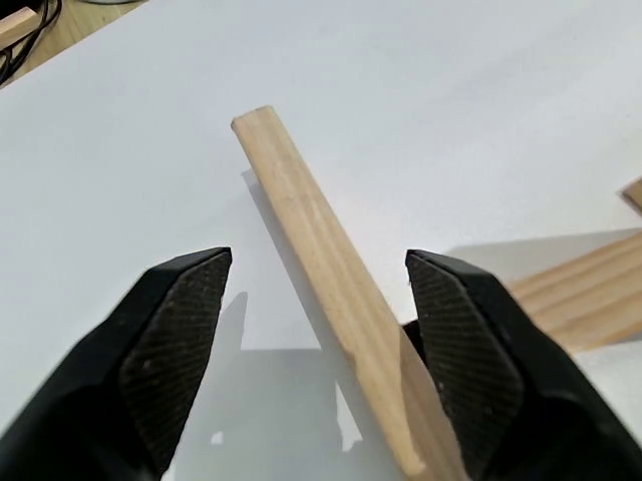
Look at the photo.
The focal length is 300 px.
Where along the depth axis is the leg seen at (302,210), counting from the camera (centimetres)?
The depth is 12.2 centimetres.
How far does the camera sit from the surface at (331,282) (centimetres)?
It's roughly 10.9 centimetres from the lens.
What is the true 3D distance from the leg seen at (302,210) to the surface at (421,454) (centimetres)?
That's roughly 8.9 centimetres.
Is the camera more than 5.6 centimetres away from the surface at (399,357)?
yes
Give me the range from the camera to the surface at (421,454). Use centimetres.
8.4 centimetres.
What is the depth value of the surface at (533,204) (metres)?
I'd say 0.132 metres.
